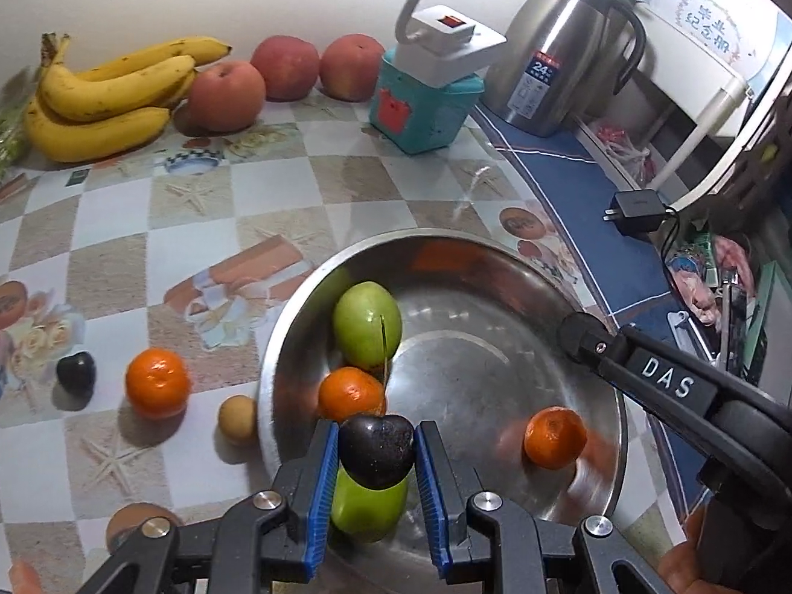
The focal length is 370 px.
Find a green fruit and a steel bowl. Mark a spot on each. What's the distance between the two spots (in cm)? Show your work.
Green fruit: pixel (367, 309), depth ≈ 20.0 cm
Steel bowl: pixel (478, 361), depth ≈ 24.2 cm
Offset across the image ≈ 8.1 cm
Depth offset = 24.2 - 20.0 = 4.2 cm
Straight-line distance = √(offset across the image² + depth offset²) = √(8.1² + 4.2²) = 9.1 cm
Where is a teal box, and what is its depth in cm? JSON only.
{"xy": [421, 118], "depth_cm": 28.7}
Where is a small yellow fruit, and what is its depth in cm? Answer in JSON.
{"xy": [236, 413], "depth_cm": 17.2}
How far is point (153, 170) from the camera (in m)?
0.250
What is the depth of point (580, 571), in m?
0.058
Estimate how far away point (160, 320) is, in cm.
20.3
